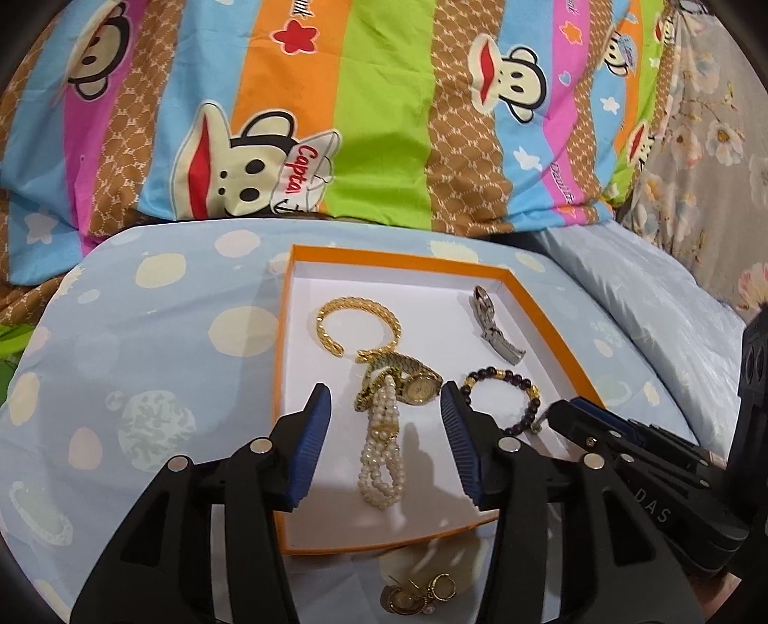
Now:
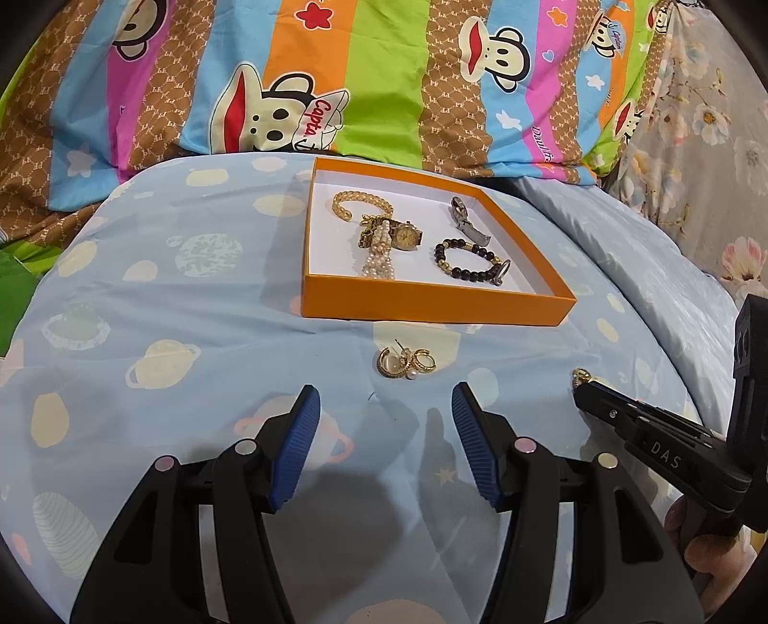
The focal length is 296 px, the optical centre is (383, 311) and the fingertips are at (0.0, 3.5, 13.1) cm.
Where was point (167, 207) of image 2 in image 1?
[107, 332]
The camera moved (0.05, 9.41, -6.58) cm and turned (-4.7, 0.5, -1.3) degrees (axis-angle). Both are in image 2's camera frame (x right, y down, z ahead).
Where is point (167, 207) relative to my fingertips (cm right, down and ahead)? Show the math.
Match in image 1: (107, 332)
Lens distortion: too large to triangulate
Estimated depth ≈ 21.0 cm
Right of the camera ≈ -20.4 cm
Down from the camera ≈ -9.8 cm
From the fingertips = (right, down, depth) - fingertips = (-20.4, -9.8, 21.0) - (0.0, 3.5, 13.1) = (-20.4, -13.3, 7.9) cm
Is that point where the fingertips would close? no
